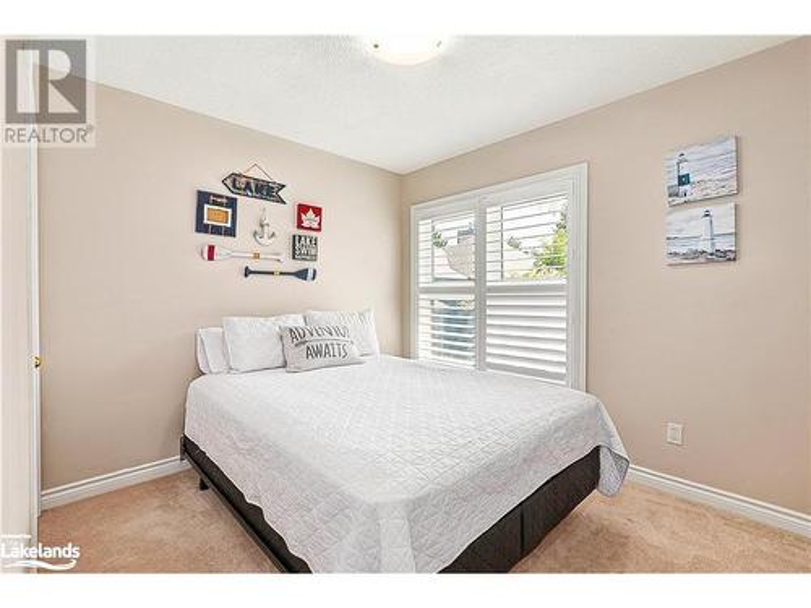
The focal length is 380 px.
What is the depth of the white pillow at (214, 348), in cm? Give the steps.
Edge pixels: (207, 327), (214, 374)
Real span ≈ 31.0 cm
Span in the image = sqrt((214 - 207)^2 + (374 - 327)^2) = 48 px
Depth = focal length * real span / span in the image = 380 * 31.0 / 48 = 245.4 cm
